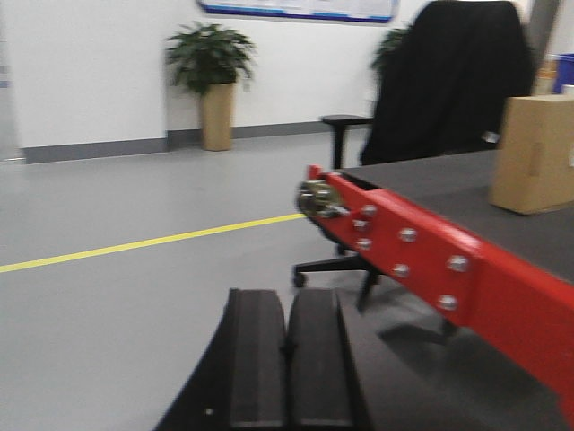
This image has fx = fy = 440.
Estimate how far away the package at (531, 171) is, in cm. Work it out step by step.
Real span ≈ 18.9 cm
Opposite edges: (531, 96), (531, 214)
Apparent span = 214 − 96 = 118 px
Distance from the camera = focal length × real span ÷ apparent span = 440 × 18.9 ÷ 118 = 70.5 cm
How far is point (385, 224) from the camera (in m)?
0.70
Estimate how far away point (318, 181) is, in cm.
81.2
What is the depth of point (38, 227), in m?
2.21
